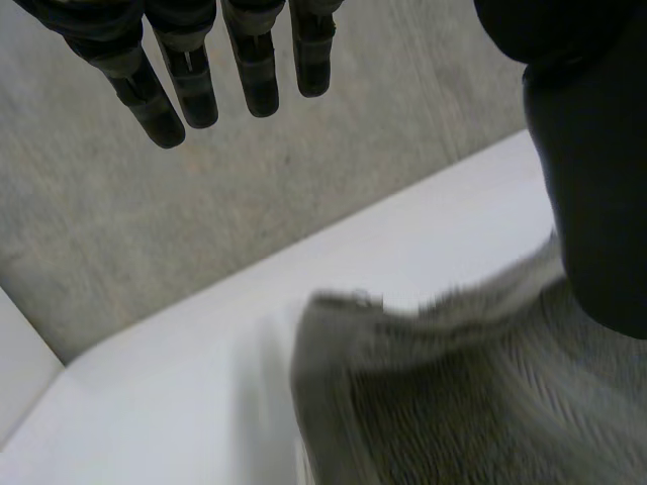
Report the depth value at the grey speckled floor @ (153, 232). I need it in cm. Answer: Around 48.2 centimeters
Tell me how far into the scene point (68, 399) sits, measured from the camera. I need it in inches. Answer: Around 15.1 inches
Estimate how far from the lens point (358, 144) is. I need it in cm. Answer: Around 50.7 centimeters
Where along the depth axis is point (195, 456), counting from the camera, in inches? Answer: Around 9.1 inches
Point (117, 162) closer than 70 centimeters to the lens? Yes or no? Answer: Yes
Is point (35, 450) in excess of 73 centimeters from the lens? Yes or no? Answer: No
